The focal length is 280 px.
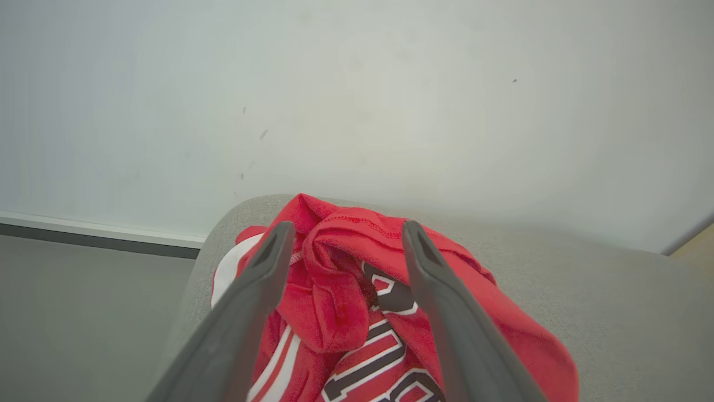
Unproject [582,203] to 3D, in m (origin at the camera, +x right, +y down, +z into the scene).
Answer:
(0.468, -0.042, 0.549)

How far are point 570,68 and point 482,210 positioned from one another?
274 mm

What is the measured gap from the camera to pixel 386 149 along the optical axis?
18.26 inches

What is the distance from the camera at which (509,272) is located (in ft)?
1.032

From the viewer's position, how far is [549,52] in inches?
14.41

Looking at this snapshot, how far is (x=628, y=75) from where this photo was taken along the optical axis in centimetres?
38.3

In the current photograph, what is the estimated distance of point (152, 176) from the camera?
1.564 ft

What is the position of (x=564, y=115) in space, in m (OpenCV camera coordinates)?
(0.334, -0.174, 0.426)

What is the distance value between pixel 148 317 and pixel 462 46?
2.245ft

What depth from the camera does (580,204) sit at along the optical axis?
0.549 m

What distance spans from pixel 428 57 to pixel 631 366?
42.8 cm

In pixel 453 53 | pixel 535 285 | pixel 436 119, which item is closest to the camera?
pixel 535 285

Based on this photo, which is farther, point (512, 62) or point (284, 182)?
point (284, 182)

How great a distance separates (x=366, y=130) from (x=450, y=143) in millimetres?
146

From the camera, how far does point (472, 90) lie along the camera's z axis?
0.401 m

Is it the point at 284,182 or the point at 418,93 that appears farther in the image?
the point at 284,182

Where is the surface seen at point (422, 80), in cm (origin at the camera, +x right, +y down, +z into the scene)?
(9.4, -20.9, 39.1)

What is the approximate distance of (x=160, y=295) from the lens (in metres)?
0.517

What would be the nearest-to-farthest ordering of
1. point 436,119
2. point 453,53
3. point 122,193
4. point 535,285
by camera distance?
point 535,285, point 453,53, point 436,119, point 122,193

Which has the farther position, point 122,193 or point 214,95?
point 122,193

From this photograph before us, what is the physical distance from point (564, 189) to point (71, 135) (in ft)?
2.921

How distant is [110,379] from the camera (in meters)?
0.406

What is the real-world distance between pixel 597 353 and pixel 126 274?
74.7 centimetres
